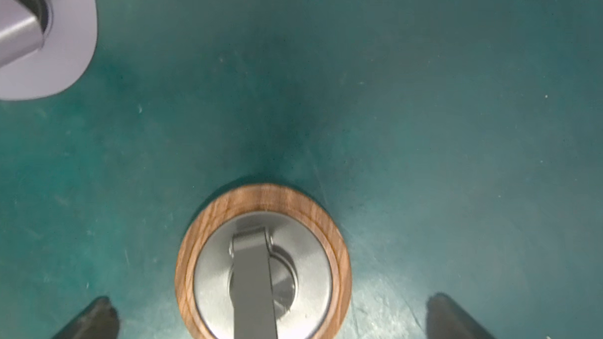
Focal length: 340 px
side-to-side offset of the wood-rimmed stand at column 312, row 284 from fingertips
24 mm right

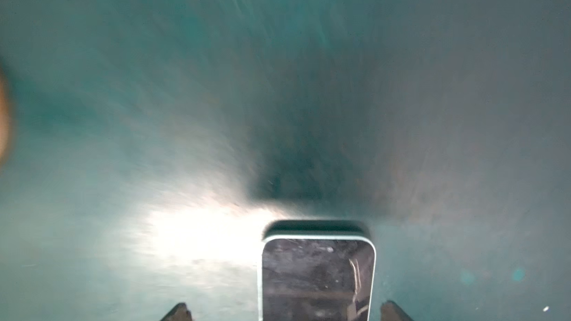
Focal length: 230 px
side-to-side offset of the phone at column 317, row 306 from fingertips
22 mm right

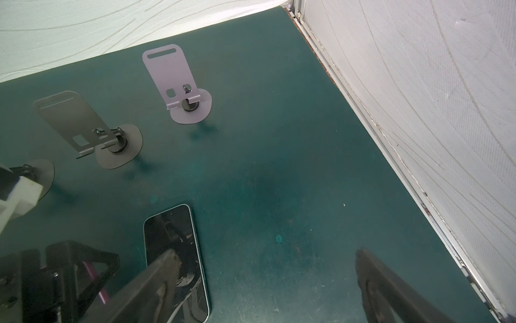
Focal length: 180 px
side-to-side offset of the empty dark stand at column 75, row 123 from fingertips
271 mm left

